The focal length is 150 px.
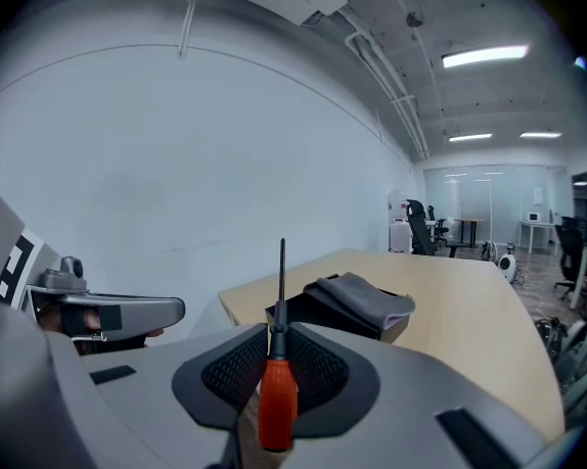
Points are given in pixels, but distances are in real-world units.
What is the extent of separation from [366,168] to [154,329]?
1790 millimetres

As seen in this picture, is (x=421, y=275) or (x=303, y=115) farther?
(x=303, y=115)

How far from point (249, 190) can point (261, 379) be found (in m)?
0.718

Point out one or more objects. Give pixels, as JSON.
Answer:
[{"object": "screwdriver", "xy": [276, 394]}]

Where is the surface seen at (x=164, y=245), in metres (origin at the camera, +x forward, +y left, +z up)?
(0.460, 0.473, -0.036)

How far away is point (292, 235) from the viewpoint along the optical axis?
88.3cm

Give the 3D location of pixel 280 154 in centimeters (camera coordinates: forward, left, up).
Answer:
(81.3, 6.8, 44.6)

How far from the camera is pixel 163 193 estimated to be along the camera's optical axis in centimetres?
45.3

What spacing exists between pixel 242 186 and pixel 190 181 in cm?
22.9

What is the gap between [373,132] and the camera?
1579 mm

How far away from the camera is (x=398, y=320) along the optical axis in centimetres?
23.5

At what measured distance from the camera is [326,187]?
1074mm

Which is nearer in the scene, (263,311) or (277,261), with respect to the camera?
(263,311)

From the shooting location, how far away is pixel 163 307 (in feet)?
0.353

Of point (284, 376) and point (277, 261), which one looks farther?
point (277, 261)

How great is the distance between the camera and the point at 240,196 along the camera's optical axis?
0.673 meters

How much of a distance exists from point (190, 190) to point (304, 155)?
697 millimetres

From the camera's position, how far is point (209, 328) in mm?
555
